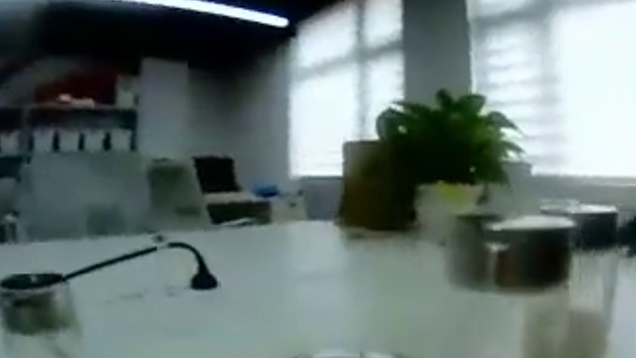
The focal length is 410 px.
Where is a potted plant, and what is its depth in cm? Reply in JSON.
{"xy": [451, 147], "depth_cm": 97.5}
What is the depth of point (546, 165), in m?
2.353
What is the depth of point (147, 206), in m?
1.348
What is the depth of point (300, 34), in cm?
438.5
